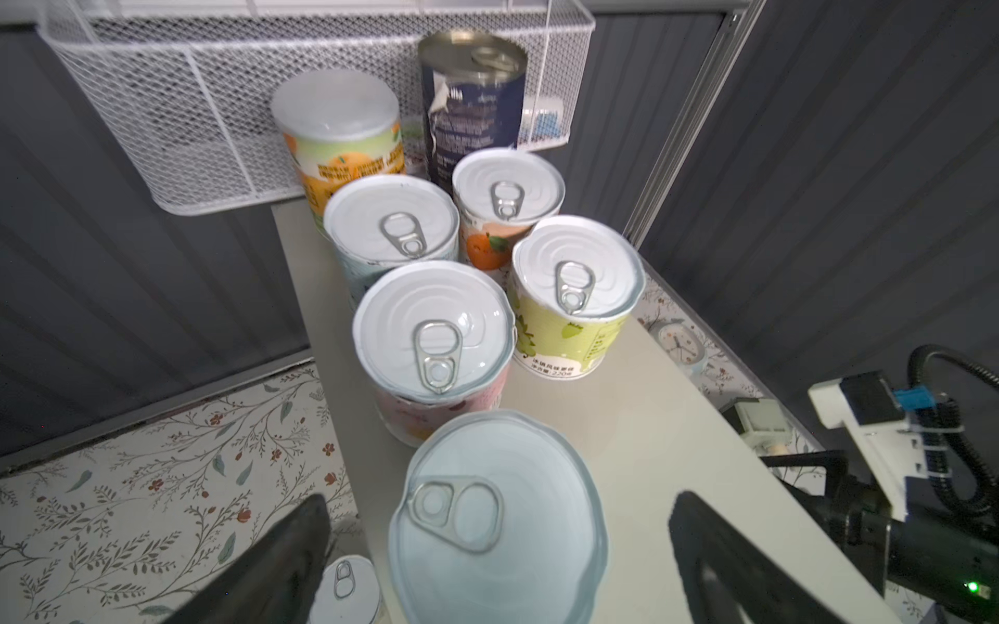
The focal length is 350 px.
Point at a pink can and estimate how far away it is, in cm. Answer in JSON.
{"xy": [432, 345], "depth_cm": 15.9}
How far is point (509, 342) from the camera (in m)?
0.164
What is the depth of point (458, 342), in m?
0.161
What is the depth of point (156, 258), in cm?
40.5
